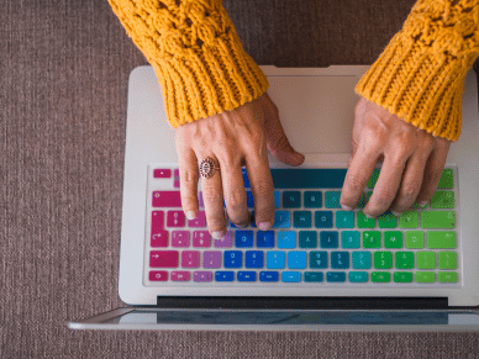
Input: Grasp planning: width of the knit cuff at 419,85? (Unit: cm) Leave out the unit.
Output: 7.8
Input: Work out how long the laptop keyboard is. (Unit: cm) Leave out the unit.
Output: 28.1
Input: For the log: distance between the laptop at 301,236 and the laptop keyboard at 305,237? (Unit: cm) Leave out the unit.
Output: 0.4
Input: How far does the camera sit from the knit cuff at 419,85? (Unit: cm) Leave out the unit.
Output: 40.8
